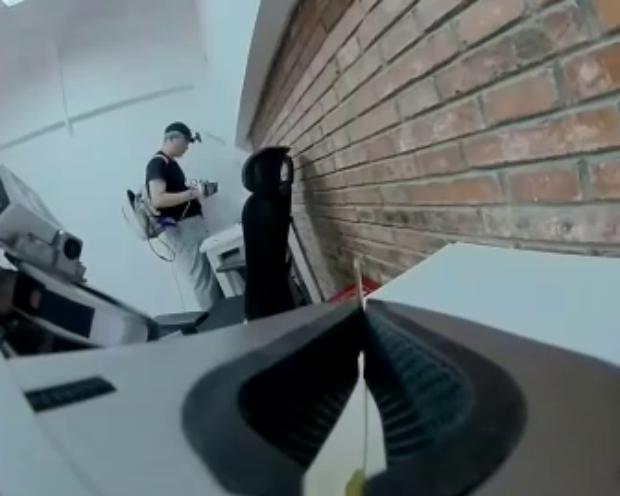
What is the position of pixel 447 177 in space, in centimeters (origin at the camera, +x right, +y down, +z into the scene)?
(24.2, -11.6, 44.1)

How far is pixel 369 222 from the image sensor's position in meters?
0.819

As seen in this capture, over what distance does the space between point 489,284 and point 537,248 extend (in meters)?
0.098

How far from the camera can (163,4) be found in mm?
2086

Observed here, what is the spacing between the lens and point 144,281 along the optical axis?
2556mm

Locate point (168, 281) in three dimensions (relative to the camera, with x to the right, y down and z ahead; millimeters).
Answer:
(-1310, 348, 2615)

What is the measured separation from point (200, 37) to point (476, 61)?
3.069 m

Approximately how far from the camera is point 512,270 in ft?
1.101

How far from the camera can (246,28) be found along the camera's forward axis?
0.741 m

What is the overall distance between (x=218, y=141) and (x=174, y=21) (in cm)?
139.6

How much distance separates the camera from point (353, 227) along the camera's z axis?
958 millimetres

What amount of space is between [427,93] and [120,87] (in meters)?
2.989

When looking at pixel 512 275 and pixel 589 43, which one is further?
pixel 512 275

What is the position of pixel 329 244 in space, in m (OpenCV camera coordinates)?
(0.089, -0.016, 1.321)

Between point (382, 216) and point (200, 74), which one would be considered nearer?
point (382, 216)

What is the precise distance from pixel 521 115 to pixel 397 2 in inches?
11.74

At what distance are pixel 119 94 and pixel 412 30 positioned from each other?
2.940 m

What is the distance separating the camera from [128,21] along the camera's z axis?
6.685 feet

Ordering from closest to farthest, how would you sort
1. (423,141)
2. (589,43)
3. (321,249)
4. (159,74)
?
(589,43) → (423,141) → (321,249) → (159,74)

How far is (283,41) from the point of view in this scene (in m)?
0.857

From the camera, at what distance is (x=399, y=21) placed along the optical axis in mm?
356

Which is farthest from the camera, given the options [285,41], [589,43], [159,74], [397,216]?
[159,74]

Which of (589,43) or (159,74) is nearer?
(589,43)
